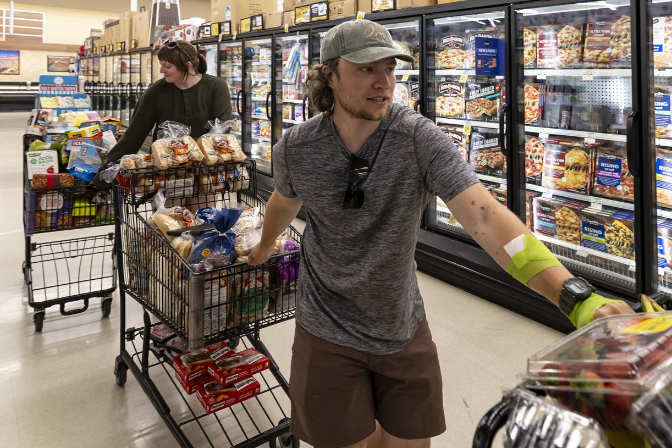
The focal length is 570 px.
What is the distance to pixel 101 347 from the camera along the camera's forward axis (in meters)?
3.17

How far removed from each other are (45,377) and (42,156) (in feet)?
3.87

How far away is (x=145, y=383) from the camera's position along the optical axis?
242 centimetres

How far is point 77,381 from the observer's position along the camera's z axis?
2782 mm

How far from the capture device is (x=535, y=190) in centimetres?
381

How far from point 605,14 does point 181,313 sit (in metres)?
2.83

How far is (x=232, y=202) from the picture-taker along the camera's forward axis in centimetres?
288

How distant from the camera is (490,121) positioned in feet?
13.3

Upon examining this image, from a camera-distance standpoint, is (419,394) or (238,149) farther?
(238,149)

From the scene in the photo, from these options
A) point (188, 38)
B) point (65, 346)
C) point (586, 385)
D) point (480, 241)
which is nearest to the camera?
point (586, 385)

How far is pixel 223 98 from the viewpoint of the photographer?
3614 millimetres

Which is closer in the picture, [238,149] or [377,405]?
[377,405]

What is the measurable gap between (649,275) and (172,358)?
8.15 feet

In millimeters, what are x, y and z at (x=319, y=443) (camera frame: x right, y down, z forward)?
(-43, 563, 1421)

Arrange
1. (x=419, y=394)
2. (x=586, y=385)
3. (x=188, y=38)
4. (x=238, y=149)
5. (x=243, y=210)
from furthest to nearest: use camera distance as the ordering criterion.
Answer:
(x=188, y=38) > (x=238, y=149) > (x=243, y=210) > (x=419, y=394) > (x=586, y=385)

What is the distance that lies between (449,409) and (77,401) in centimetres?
171

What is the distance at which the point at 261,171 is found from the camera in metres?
7.27

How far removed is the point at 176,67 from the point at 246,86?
3.97 meters

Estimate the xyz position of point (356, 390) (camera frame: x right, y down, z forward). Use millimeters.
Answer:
(54, 431, 1447)

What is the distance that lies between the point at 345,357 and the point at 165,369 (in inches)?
56.7

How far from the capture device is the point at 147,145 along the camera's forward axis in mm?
8667

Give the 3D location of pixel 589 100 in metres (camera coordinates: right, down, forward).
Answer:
(1.50, -0.73, 3.40)

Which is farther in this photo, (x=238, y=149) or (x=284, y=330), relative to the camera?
(x=284, y=330)
